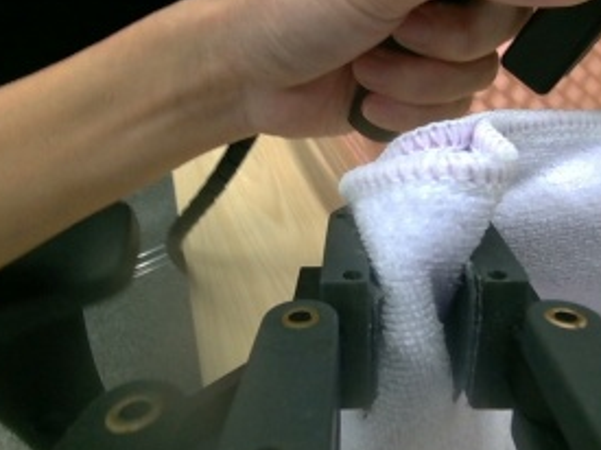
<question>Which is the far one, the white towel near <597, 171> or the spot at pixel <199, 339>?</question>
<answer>spot at pixel <199, 339></answer>
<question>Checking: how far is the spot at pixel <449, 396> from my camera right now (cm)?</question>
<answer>8.5</answer>
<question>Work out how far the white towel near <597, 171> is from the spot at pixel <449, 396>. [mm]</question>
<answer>84</answer>
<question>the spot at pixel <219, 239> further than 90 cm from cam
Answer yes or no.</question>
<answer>no</answer>
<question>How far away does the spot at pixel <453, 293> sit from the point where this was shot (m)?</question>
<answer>0.085</answer>
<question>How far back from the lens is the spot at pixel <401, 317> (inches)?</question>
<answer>3.2</answer>
